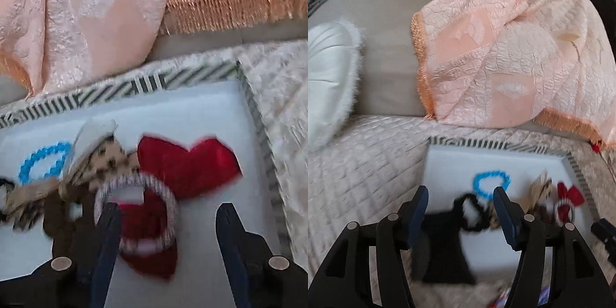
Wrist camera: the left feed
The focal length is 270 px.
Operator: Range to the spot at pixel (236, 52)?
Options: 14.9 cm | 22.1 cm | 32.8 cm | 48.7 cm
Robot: 32.8 cm
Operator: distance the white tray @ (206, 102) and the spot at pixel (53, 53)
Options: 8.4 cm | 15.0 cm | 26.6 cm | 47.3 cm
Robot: 26.6 cm
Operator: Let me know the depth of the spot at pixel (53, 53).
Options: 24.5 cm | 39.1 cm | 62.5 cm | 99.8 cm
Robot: 39.1 cm
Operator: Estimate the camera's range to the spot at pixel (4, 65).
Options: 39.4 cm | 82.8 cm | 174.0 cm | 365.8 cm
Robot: 39.4 cm
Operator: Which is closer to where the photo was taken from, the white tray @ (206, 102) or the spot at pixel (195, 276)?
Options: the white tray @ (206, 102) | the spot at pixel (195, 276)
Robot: the spot at pixel (195, 276)
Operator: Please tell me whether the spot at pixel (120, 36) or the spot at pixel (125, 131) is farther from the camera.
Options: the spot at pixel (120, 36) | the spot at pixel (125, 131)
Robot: the spot at pixel (120, 36)
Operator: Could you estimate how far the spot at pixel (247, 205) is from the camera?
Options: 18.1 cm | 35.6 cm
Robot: 18.1 cm
